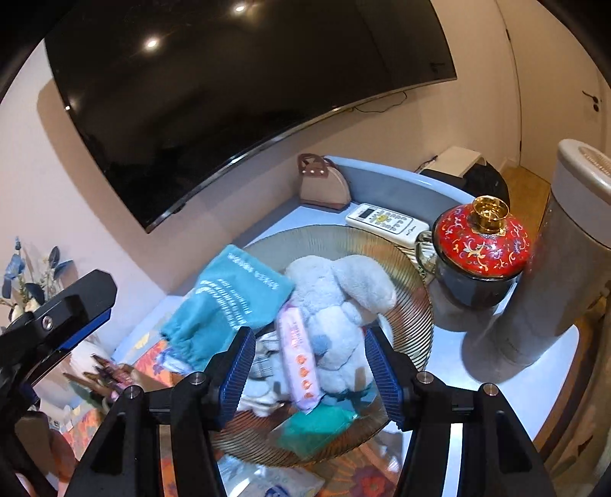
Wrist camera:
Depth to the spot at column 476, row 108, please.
It's roughly 812 millimetres from the lens.

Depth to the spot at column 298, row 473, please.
It's roughly 163 millimetres from the lens.

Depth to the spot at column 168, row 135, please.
It's roughly 247 millimetres from the lens.

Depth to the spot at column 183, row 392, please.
It's roughly 64 millimetres from the lens.

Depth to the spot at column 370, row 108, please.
It's roughly 514 millimetres from the lens.

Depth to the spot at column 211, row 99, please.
It's roughly 251 millimetres from the lens.

